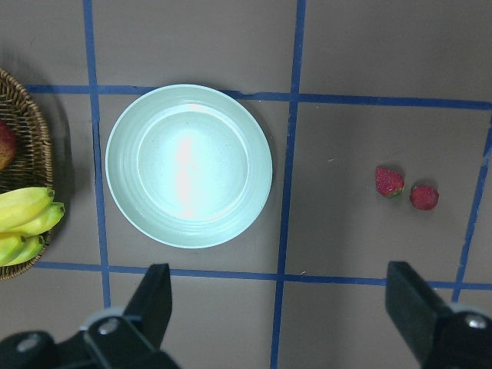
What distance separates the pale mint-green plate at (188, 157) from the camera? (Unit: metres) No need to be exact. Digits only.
0.43
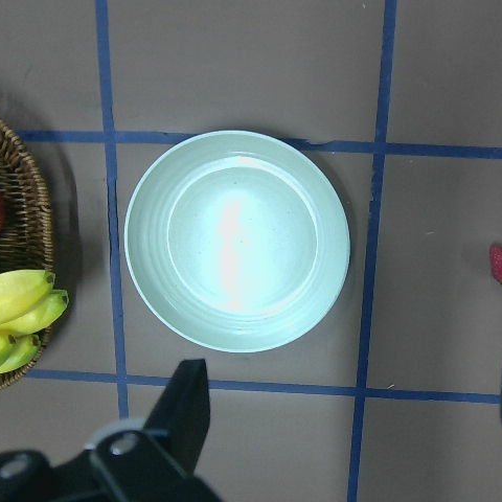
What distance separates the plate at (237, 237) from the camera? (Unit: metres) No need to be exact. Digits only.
0.44
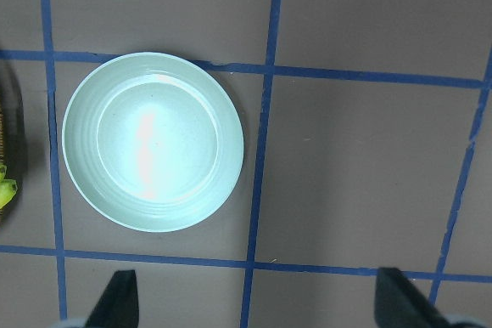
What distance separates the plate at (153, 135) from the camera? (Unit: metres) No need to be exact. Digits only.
0.44
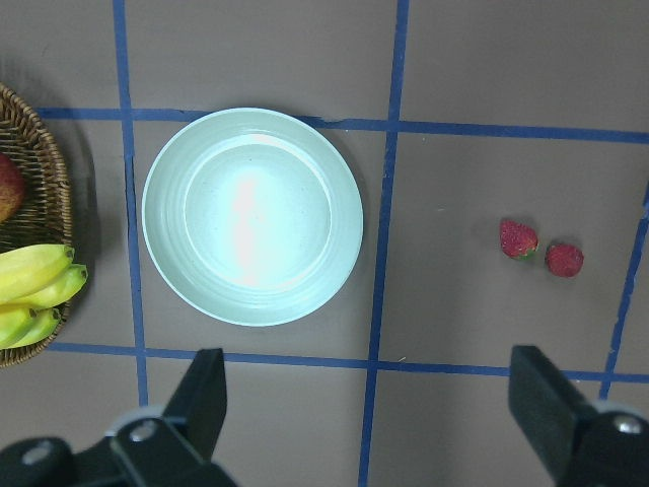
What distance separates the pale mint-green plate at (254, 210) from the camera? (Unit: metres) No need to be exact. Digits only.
0.43
